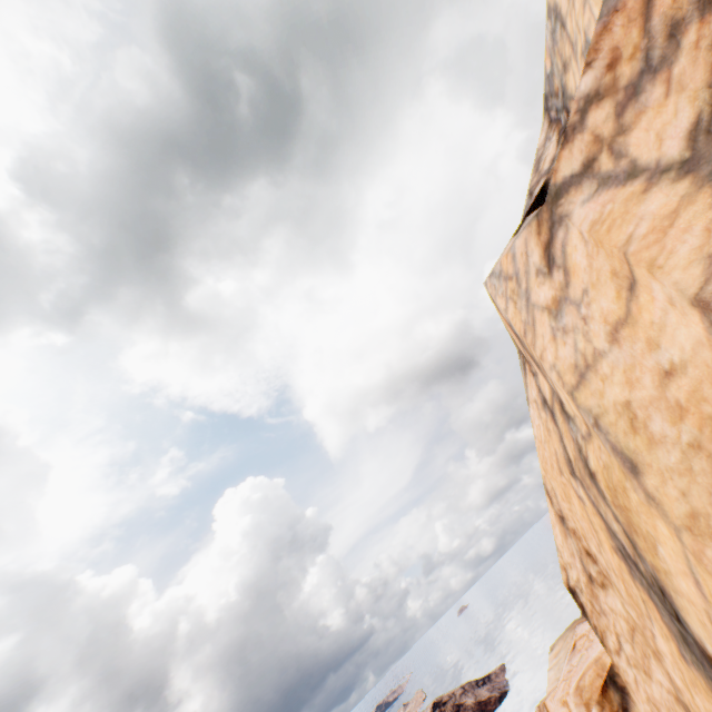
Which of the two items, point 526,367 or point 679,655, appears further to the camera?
point 526,367

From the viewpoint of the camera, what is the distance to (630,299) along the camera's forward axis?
2.24 metres

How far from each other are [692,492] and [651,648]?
3.92 m

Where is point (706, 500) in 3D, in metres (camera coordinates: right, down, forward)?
(1.87, 0.77, 1.89)

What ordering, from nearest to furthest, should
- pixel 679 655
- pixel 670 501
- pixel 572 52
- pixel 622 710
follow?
pixel 670 501
pixel 679 655
pixel 572 52
pixel 622 710

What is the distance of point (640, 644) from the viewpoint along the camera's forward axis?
4.75 meters

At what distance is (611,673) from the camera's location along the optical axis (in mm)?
5758

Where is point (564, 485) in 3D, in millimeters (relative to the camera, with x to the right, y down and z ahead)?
(3081, 1914, 5258)

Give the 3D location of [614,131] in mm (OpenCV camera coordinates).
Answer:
(1682, -1457, 2314)

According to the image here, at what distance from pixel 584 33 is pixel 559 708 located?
47.4 ft

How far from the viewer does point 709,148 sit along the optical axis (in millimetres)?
1782

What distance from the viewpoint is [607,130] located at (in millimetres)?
2365

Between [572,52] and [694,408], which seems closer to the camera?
[694,408]

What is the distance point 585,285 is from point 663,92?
1.19 m

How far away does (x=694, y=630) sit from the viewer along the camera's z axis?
8.46 feet

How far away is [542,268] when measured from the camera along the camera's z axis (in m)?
3.44

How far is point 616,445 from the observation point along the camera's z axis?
2656mm

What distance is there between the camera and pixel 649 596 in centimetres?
338

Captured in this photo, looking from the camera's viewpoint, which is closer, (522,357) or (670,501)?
(670,501)

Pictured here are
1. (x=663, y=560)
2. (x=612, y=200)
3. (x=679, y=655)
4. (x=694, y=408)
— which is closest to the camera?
(x=694, y=408)

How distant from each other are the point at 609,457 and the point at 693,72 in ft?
8.49

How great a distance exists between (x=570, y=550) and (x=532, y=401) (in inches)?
110

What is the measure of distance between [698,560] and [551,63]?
268 inches
